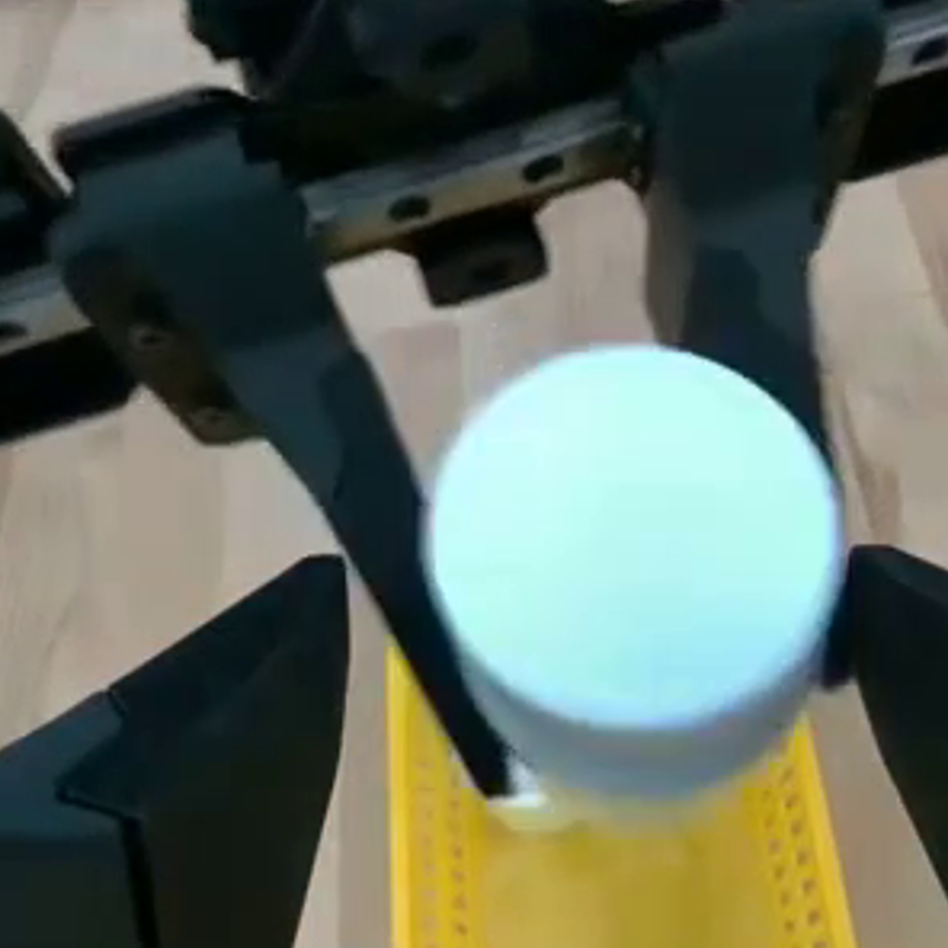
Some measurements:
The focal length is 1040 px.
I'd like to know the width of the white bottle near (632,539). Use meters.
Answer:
0.035 m
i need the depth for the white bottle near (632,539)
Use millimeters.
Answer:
89 mm
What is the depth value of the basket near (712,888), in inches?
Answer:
12.1 in
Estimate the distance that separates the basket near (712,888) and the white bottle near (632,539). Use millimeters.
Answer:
261 mm
